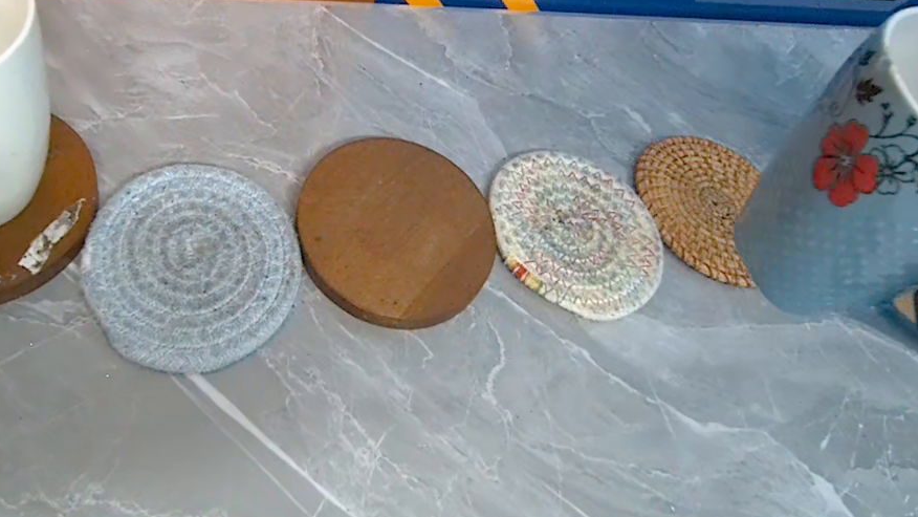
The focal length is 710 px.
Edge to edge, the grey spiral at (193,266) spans 10.3 cm.
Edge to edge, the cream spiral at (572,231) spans 10.9 cm.
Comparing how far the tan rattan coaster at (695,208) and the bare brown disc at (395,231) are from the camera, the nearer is the bare brown disc.
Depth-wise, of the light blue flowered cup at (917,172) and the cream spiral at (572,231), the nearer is the light blue flowered cup.
